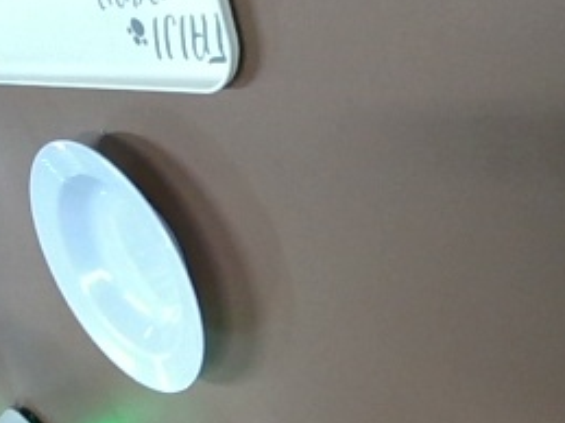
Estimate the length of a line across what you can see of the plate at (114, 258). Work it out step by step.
Actual size: about 21.5 cm
Opposite edges: (56, 142), (180, 390)
Size in the image = sqrt((180 - 56)^2 + (390 - 142)^2) = 277 px
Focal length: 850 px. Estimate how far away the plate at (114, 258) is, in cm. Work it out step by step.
Depth = focal length * actual size / size in the image = 850 * 21.5 / 277 = 66.0 cm
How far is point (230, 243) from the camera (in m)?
0.591
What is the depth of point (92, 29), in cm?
60.4
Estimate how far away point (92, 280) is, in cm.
73.3
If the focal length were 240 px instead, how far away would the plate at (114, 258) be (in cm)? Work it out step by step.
Depth = focal length * actual size / size in the image = 240 * 21.5 / 277 = 18.6 cm
